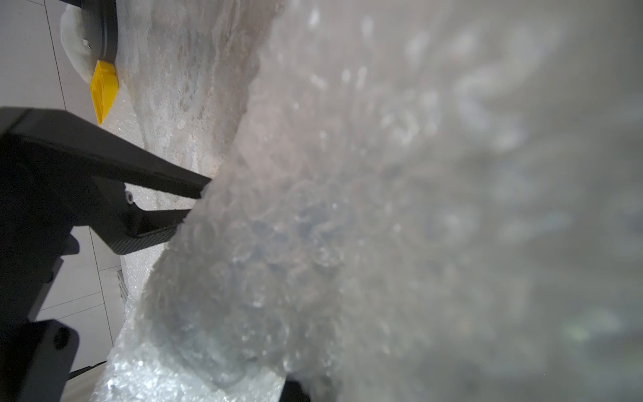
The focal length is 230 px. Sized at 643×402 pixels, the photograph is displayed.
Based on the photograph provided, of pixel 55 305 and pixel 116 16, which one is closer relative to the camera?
pixel 116 16

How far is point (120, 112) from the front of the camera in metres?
0.304

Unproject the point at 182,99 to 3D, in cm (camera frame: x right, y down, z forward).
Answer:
(-10.9, -8.7, 18.9)

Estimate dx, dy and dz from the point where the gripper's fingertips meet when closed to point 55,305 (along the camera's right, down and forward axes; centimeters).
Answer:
(-64.2, 17.0, 46.4)

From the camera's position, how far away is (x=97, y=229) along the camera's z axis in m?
0.129

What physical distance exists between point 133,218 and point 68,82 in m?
0.614

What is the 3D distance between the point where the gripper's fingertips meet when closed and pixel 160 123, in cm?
24.9

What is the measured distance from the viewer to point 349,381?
0.244ft

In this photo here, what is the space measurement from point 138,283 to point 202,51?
18.85 inches

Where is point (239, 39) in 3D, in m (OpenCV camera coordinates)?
(-0.041, -0.090, 0.127)

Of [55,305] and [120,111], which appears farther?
[55,305]

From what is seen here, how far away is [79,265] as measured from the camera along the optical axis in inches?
22.49

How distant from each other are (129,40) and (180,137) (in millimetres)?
158

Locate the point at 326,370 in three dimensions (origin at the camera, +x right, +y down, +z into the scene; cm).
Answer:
(0.5, 4.9, 7.4)

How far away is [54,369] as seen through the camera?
101 millimetres

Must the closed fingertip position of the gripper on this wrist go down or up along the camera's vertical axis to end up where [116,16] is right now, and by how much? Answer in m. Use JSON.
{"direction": "up", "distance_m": 0.272}

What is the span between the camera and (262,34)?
0.115m

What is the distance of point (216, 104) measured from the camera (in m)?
0.155

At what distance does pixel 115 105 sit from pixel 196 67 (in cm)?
24.7

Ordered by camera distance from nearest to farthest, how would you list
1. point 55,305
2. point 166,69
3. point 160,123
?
point 166,69, point 160,123, point 55,305

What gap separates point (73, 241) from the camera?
0.135m

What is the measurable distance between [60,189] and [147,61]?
0.610 ft

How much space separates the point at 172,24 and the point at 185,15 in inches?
0.98

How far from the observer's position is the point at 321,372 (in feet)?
0.239

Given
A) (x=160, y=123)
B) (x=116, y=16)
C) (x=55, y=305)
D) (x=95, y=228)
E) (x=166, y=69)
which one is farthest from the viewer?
(x=55, y=305)
